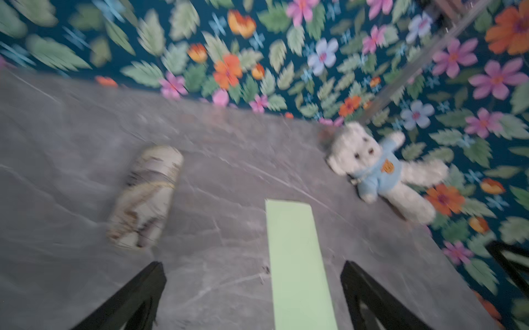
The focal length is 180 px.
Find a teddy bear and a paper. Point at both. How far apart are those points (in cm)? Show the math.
Teddy bear: pixel (362, 158), depth ~ 49.4 cm
Paper: pixel (304, 311), depth ~ 28.1 cm
Difference across the image ~ 31.0 cm
Depth difference = 49.4 - 28.1 = 21.3 cm
Distance = sqrt(difference across the image**2 + depth difference**2) = sqrt(31.0**2 + 21.3**2) = 37.6 cm
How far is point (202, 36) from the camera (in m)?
0.383
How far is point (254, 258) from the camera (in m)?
0.298
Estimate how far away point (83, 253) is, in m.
0.215
